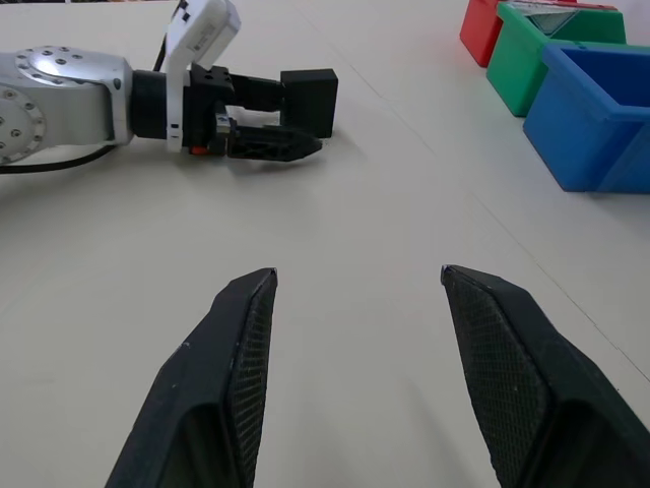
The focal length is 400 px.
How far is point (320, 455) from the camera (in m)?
0.170
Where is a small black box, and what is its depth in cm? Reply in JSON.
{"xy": [310, 88], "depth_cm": 32.0}
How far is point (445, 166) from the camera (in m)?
0.350
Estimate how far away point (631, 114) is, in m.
0.275
